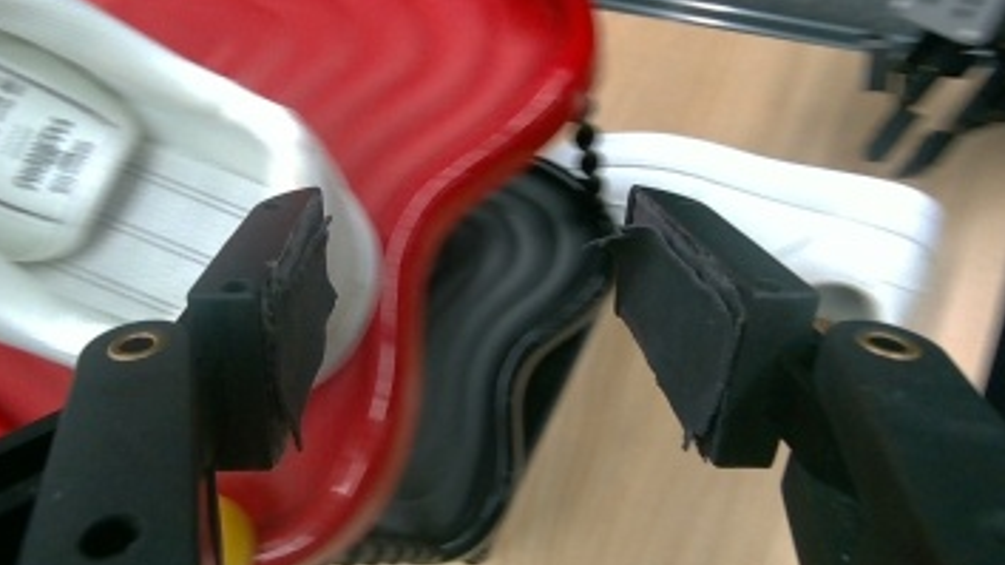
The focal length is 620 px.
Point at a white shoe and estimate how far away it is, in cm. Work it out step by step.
Pixel: (58, 166)
Edges: (0, 340), (136, 33)
Span in the image = sqrt((136 - 0)**2 + (340 - 33)**2) = 336 px
Physical span ~ 9.2 cm
Depth = focal length * physical span / span in the image = 620 * 9.2 / 336 = 17.0 cm
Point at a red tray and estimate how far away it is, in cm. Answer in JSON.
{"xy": [367, 9], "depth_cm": 25.3}
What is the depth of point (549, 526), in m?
0.46
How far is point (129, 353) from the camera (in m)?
0.07
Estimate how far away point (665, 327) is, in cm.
9.7
